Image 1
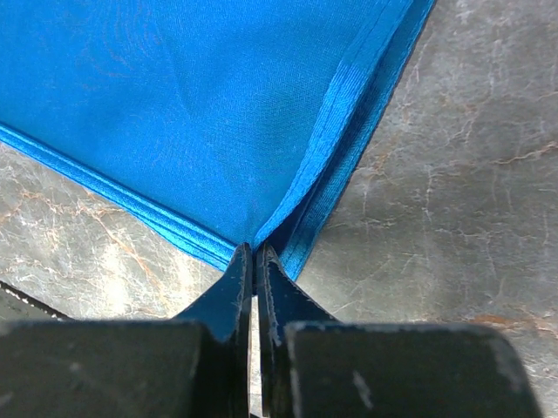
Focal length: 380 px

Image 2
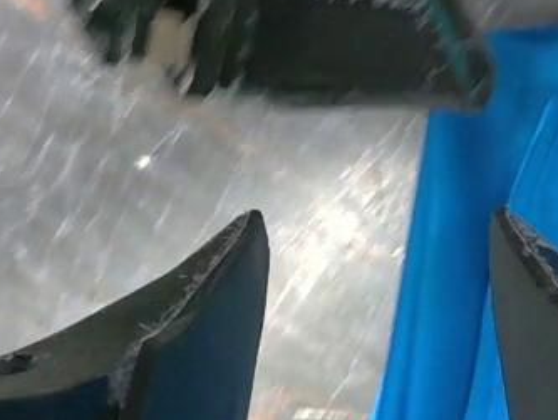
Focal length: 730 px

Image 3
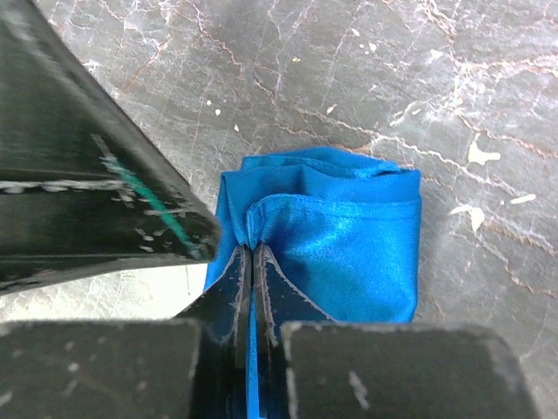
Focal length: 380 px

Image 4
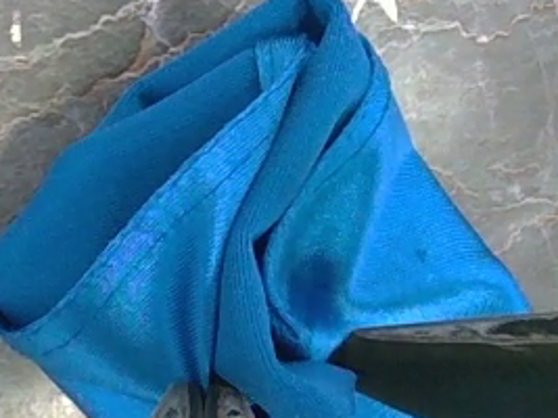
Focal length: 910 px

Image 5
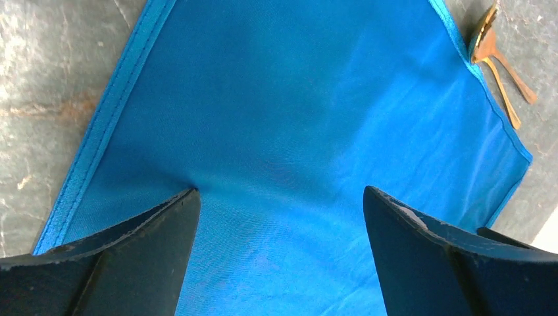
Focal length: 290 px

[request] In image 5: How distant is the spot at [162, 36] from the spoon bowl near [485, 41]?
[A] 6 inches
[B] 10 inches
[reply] B
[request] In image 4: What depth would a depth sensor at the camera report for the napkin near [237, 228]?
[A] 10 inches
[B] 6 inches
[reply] B
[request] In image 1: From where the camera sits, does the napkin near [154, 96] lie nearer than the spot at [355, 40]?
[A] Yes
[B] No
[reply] B
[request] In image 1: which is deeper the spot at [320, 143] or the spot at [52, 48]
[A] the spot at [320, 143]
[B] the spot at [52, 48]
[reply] B
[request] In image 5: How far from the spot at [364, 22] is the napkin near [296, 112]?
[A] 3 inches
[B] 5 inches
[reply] A
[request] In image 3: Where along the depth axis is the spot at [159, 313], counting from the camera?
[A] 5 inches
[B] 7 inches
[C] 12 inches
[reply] B
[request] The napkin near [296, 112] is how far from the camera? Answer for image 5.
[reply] 7 inches
